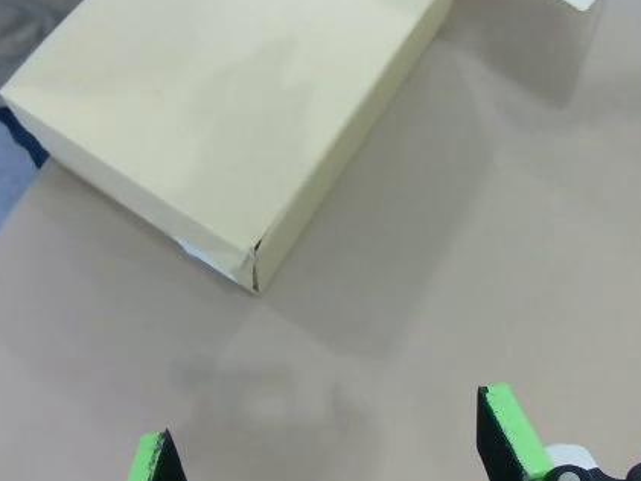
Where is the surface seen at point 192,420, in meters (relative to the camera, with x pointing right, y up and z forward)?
(-0.096, -0.136, 0.391)

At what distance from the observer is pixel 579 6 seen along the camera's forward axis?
56.1cm

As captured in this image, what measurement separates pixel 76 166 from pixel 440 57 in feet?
1.153

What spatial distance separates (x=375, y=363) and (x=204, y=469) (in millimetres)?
155

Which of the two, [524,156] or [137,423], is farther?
[524,156]

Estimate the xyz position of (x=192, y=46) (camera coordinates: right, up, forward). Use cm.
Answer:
(-8.5, 13.2, 34.9)

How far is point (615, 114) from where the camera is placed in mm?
523

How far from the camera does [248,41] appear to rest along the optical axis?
355 mm

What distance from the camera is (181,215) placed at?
12.88 inches

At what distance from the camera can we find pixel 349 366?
416 millimetres

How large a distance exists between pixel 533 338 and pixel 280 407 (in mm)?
219

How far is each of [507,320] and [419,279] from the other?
0.084 m

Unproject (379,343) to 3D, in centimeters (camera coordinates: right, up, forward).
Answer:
(4.7, -8.0, 42.4)

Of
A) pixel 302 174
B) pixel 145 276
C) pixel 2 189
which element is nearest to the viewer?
pixel 302 174

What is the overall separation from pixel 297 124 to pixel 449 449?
0.272 m

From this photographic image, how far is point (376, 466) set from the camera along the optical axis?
39.5 centimetres

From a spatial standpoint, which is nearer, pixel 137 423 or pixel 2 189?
pixel 137 423

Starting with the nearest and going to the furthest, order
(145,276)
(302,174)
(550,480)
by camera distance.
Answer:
(550,480) < (302,174) < (145,276)

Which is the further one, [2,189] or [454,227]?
[2,189]

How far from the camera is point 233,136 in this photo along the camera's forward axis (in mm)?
332

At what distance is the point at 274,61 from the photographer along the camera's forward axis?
13.87 inches

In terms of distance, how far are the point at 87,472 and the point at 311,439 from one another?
0.176m

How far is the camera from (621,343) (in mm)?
446
